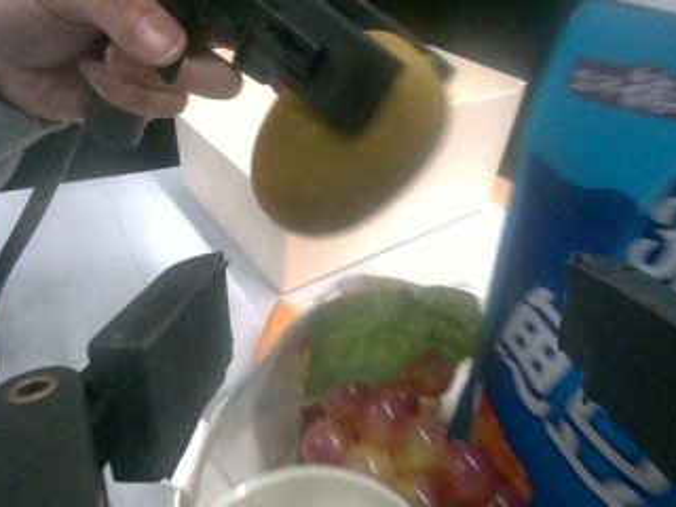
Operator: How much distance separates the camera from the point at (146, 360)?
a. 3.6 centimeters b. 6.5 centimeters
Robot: b.
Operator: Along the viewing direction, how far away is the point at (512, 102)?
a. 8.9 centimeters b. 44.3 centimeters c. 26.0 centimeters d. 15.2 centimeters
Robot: b.
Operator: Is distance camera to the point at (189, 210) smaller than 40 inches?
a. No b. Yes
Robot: b.
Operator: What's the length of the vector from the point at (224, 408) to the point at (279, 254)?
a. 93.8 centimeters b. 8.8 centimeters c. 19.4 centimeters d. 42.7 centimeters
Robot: c.
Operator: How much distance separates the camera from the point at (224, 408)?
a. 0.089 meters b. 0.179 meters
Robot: b.
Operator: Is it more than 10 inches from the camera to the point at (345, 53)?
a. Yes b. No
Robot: b.
